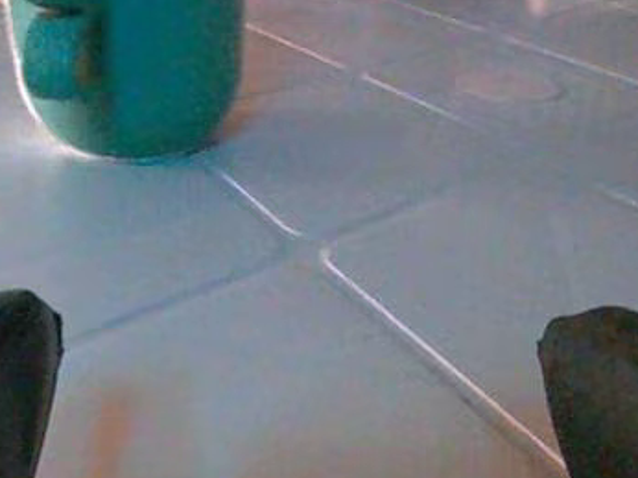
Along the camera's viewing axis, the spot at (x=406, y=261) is 20.2cm out.
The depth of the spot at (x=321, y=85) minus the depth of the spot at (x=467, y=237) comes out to 11.4cm.
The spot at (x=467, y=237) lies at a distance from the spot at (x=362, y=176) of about 4.7cm.
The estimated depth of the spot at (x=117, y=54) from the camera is 21.6cm.
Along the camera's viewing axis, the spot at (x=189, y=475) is 12.8cm out.
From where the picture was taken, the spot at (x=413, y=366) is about 16.2cm away.
